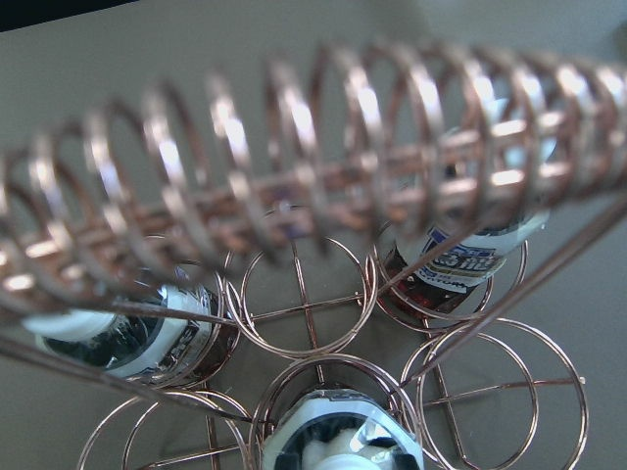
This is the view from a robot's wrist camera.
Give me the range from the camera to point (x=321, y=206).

9.7cm.

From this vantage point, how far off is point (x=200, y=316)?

20.6cm.

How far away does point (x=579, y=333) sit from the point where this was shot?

35.6cm.

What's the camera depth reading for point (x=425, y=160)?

10.5cm.

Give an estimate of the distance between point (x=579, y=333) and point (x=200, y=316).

30.2cm.

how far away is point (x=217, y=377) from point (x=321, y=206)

28.5cm.

